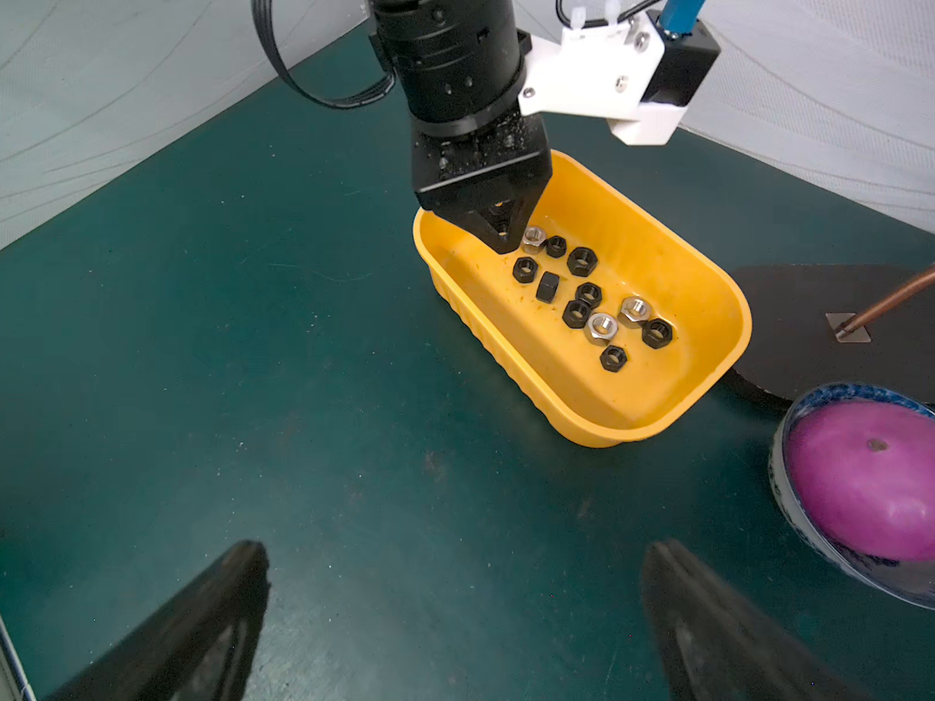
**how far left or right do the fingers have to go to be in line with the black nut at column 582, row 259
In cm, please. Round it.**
Right: 13 cm

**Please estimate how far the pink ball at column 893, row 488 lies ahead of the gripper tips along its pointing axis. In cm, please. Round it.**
10 cm

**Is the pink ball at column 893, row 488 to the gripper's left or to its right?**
Right

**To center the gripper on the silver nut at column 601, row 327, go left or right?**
Right

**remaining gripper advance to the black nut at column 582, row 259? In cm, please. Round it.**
31 cm

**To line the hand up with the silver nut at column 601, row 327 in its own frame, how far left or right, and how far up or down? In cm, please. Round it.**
Right: 14 cm, then down: 5 cm

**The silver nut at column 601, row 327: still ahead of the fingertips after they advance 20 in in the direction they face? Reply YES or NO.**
NO

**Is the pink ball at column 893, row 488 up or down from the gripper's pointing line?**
Down

